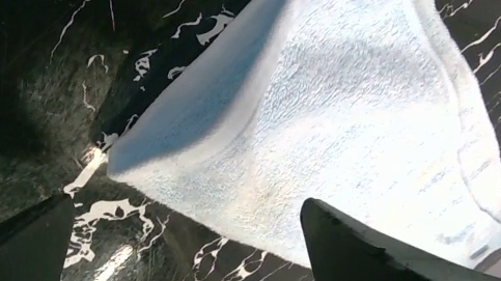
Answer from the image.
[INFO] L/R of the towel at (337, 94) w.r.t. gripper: right
